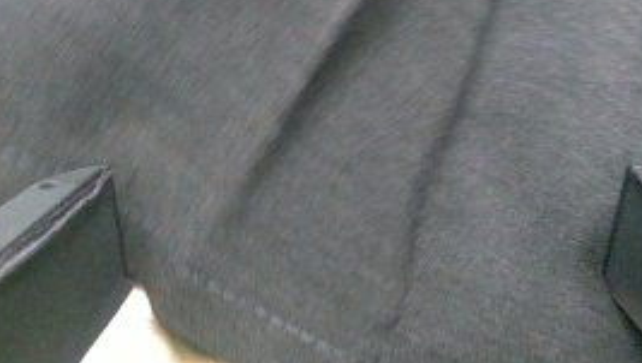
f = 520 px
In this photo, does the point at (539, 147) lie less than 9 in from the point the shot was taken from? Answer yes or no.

yes

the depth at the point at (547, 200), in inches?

3.9

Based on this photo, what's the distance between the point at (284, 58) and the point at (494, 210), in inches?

2.0

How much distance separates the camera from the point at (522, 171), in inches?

4.0

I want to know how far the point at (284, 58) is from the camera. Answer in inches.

4.2

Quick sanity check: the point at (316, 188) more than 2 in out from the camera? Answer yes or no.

yes

